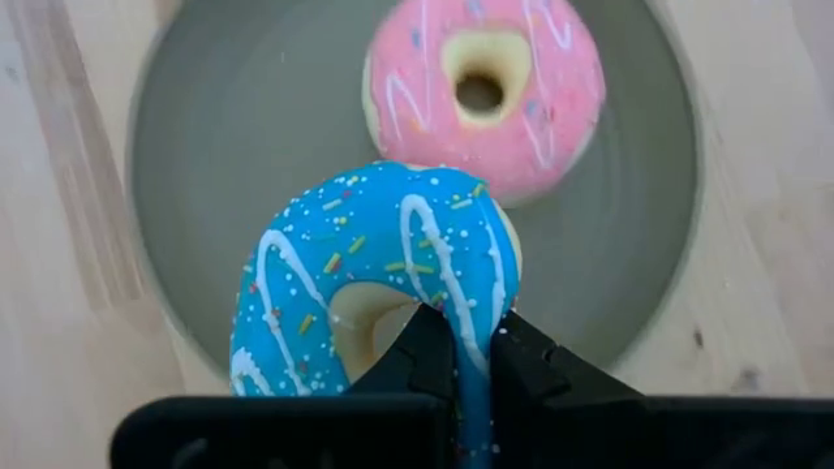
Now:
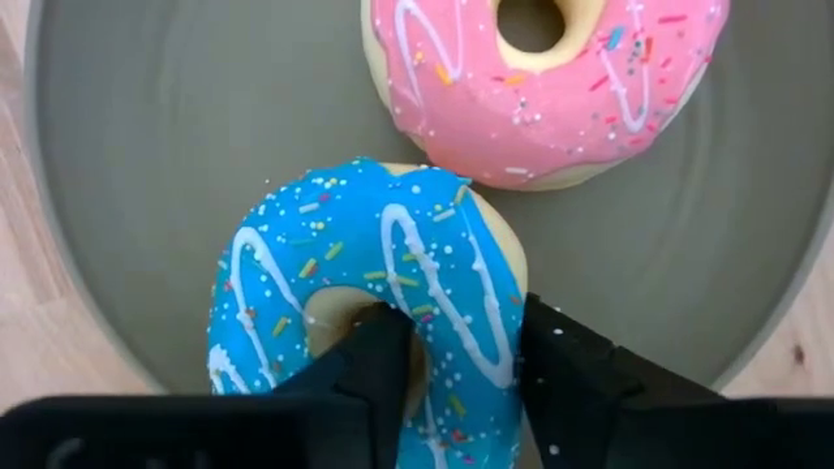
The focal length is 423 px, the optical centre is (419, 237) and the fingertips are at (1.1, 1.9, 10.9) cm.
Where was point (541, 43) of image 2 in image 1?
[485, 109]
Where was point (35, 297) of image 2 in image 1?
[89, 304]
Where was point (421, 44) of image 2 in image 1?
[403, 104]
